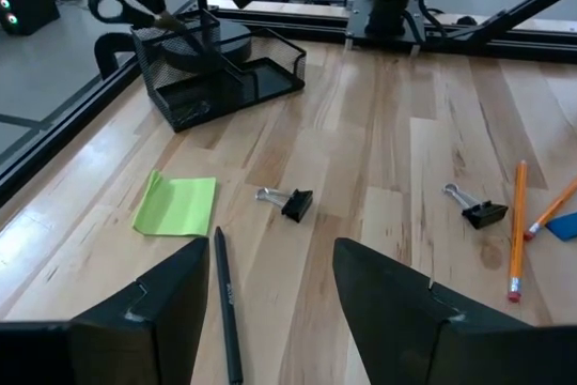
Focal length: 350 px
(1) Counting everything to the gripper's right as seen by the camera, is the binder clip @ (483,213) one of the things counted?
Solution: Yes
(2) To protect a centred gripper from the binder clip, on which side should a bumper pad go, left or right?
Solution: Right
